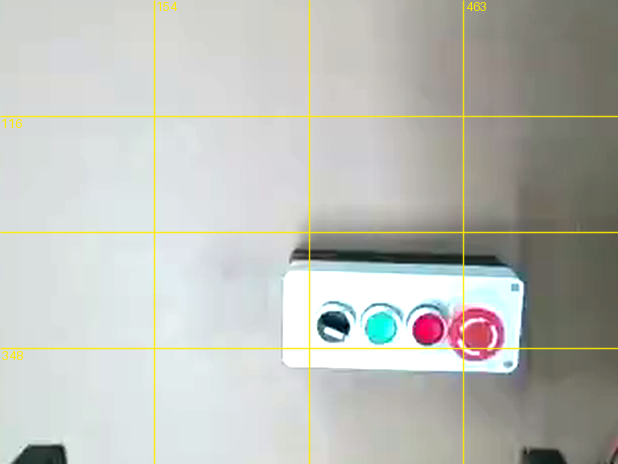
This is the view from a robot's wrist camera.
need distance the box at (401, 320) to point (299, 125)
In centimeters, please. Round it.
17 centimeters.
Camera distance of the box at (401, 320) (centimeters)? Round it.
54 centimeters.
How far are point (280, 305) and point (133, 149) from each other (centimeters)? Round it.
17 centimeters.
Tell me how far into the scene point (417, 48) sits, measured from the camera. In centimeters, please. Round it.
58 centimeters.
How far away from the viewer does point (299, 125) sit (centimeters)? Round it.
59 centimeters.
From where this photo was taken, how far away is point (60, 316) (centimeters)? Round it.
63 centimeters.
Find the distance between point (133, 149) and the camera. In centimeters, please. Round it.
60 centimeters.
